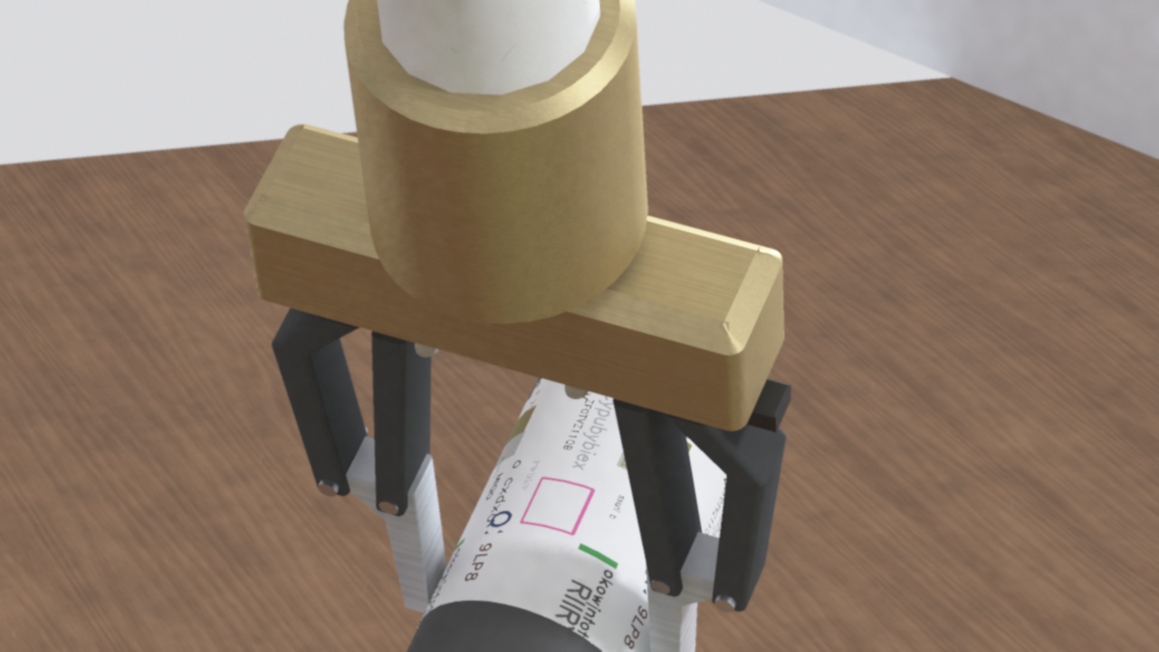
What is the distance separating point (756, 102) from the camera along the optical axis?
200.07 inches

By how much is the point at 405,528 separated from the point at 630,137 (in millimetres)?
166

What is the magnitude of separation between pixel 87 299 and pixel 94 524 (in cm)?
56.8

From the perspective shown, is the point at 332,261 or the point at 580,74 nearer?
the point at 580,74

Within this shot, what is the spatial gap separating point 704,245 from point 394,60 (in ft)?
0.288

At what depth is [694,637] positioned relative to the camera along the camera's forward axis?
1.035 metres

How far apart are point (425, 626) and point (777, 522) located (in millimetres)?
2921

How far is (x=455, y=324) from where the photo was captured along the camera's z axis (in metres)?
0.939

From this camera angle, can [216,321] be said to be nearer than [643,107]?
Yes

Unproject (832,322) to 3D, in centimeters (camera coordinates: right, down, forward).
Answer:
(24.7, -0.3, 441.6)

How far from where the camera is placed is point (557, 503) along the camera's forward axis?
3.397 ft

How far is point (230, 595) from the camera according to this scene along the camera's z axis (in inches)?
148.26

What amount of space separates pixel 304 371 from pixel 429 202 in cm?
11.3

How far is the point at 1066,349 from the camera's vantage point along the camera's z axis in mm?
4360

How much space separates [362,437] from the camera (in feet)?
3.354

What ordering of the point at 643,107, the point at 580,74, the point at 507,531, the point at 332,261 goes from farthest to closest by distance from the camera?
the point at 643,107
the point at 507,531
the point at 332,261
the point at 580,74

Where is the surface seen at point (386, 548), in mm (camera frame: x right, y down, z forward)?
(-165, 190, 3867)

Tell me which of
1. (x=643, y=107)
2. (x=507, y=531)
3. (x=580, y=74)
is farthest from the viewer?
(x=643, y=107)

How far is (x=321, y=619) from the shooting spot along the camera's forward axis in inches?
146.60

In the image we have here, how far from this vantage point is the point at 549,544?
3.373 ft

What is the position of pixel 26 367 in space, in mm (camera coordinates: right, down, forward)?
(-520, 39, 4251)

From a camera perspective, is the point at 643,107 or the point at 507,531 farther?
the point at 643,107

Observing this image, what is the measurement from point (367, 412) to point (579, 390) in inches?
126.92
